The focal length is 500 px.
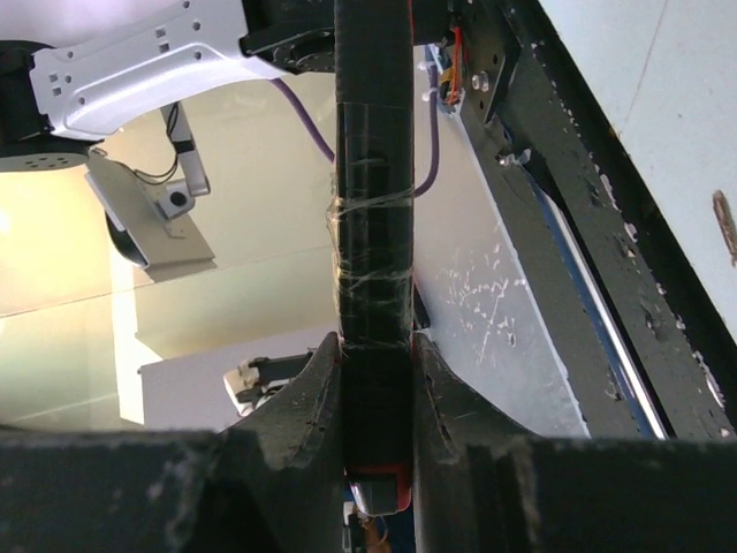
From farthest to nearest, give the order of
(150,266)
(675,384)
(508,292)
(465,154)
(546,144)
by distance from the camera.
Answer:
1. (150,266)
2. (465,154)
3. (508,292)
4. (546,144)
5. (675,384)

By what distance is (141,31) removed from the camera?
353mm

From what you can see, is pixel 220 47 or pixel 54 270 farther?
pixel 54 270

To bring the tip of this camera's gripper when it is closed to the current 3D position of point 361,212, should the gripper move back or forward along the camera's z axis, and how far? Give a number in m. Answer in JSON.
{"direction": "back", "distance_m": 0.045}

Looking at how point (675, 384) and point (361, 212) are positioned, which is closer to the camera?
point (361, 212)

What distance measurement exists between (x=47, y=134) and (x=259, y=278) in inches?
54.91

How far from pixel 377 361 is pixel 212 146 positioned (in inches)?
52.53

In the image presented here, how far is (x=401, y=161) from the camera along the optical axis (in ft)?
0.338

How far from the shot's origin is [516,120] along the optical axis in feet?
1.056

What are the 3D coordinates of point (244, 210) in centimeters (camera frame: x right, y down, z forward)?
(-37.7, -20.2, 152.8)

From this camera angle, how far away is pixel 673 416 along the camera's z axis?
0.762 feet

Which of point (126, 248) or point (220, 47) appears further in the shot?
point (126, 248)

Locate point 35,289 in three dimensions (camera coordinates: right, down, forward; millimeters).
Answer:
(-1034, 41, 1555)

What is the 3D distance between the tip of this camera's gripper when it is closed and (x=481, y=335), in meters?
0.351

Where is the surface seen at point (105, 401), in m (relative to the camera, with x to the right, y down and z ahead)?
(-1.131, 0.539, 2.152)

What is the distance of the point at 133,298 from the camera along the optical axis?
5.585 ft

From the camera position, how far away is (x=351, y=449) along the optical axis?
0.107 m

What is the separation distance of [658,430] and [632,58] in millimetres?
179

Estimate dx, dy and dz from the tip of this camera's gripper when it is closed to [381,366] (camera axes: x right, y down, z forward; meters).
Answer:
(0.000, 0.002, -0.040)

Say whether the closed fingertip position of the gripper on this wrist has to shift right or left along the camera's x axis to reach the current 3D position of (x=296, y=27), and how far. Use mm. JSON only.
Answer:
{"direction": "left", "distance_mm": 49}

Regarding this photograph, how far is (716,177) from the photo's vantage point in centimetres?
18.1

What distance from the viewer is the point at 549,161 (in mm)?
293

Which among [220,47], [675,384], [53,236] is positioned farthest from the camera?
[53,236]

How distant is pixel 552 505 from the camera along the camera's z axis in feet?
0.102

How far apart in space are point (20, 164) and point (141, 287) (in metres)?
1.342

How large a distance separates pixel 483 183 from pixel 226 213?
1.245 meters

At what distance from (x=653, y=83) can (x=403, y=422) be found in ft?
0.599
